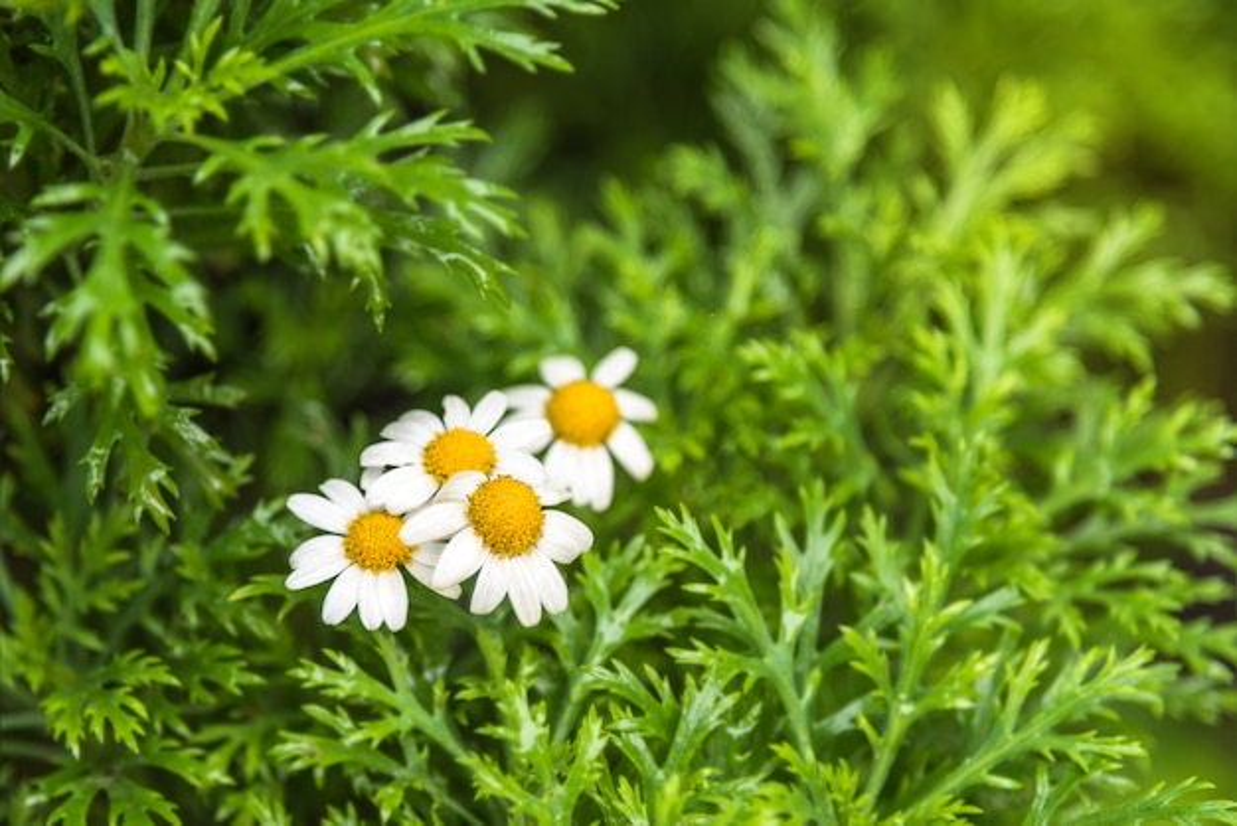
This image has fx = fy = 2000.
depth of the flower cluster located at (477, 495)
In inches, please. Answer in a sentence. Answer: The depth is 11.1 in.
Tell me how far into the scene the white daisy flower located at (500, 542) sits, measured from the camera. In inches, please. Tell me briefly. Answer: Looks like 11.0 in.
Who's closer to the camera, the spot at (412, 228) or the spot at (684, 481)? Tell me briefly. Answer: Looks like the spot at (412, 228).
